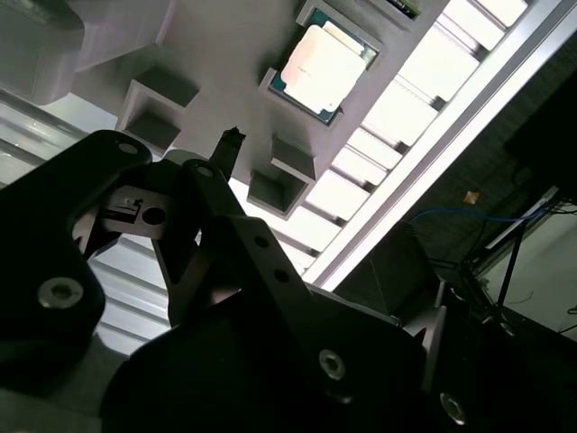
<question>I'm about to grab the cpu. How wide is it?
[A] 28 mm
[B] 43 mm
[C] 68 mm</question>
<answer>B</answer>
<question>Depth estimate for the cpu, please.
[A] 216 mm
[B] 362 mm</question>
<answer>A</answer>
